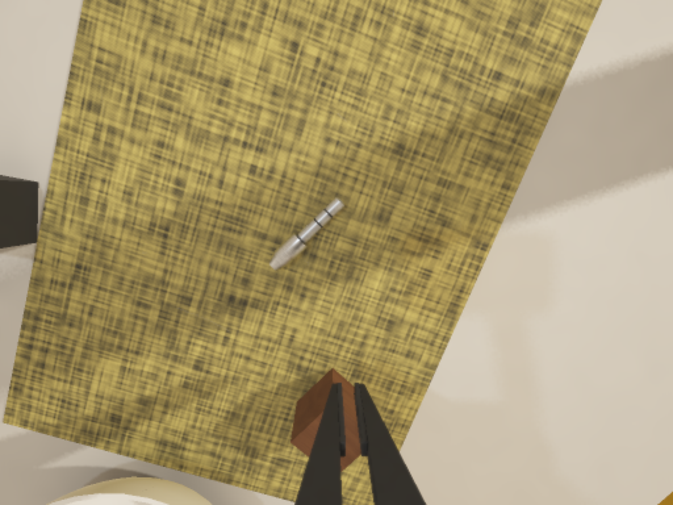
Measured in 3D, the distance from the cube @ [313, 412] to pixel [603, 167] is 20.8cm.
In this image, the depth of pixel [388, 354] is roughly 18.5cm.
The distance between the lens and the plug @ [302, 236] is 16.2cm.
